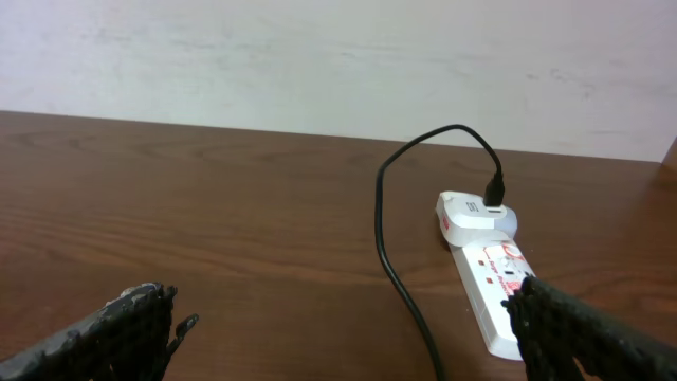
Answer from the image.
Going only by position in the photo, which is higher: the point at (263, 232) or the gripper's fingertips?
the point at (263, 232)
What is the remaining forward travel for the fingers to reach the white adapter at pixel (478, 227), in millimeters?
about 214 millimeters
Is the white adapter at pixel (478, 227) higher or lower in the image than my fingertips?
higher
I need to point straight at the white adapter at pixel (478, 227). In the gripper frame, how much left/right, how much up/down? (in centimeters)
right 13.6 centimeters and down 9.9 centimeters
